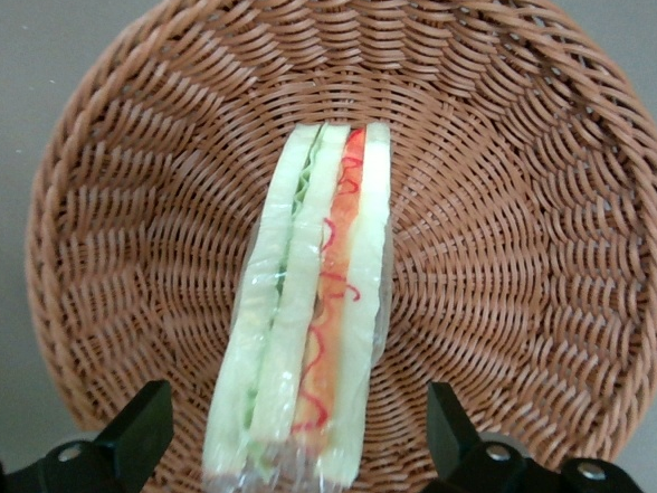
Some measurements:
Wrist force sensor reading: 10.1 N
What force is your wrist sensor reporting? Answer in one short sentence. My wrist sensor is reporting 10.1 N.
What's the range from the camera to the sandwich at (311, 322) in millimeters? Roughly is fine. Roughly 146 millimetres.
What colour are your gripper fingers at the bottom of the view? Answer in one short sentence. My gripper fingers are black.
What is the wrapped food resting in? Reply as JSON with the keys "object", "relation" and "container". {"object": "wrapped sandwich", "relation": "in", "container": "round woven basket"}
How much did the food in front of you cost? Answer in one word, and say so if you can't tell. Unknown
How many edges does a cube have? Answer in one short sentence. A cube has 12 edges.
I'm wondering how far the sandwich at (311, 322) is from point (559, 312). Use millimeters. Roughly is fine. Roughly 149 millimetres.
